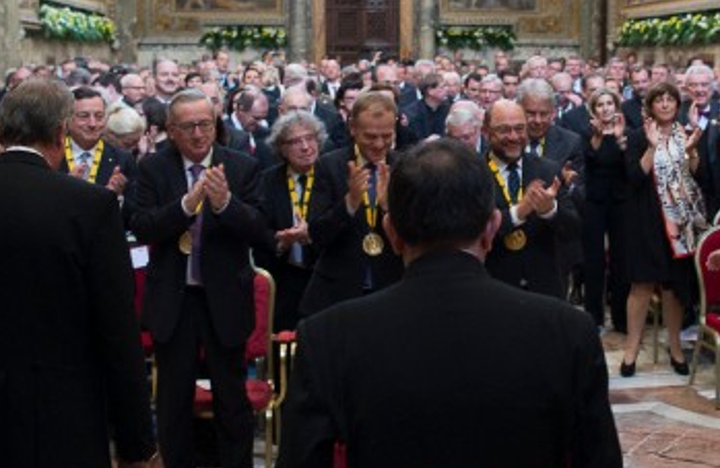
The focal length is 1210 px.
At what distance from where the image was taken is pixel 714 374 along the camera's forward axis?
779 centimetres

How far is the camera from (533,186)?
5148 mm

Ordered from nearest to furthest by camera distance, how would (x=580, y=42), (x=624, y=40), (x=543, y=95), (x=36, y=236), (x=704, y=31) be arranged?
(x=36, y=236) < (x=543, y=95) < (x=704, y=31) < (x=624, y=40) < (x=580, y=42)

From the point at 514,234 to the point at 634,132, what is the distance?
285 cm

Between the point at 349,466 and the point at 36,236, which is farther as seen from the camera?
the point at 36,236

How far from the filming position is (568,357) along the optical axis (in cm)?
224

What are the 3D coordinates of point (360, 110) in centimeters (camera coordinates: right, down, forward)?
(0, -54, 524)

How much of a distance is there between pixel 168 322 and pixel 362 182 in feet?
3.42

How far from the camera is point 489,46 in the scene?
90.1 feet

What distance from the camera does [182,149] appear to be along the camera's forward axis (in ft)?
17.4

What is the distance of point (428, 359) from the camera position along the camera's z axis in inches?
85.6

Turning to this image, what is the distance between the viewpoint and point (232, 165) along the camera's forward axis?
17.7 ft

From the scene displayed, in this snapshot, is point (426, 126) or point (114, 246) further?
point (426, 126)

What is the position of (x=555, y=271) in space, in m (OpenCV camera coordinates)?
(0.94, 0.18, 5.77)

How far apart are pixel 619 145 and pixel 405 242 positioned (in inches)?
240

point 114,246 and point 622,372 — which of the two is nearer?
point 114,246

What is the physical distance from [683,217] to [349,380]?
6.01 meters

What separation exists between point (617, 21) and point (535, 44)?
411cm

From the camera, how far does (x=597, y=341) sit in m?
2.32

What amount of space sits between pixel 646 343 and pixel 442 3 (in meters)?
19.9

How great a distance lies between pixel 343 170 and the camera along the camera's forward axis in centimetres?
550

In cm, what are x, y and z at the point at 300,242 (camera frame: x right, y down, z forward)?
(-28, 4, 570)

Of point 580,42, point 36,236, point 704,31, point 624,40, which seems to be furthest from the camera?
point 580,42
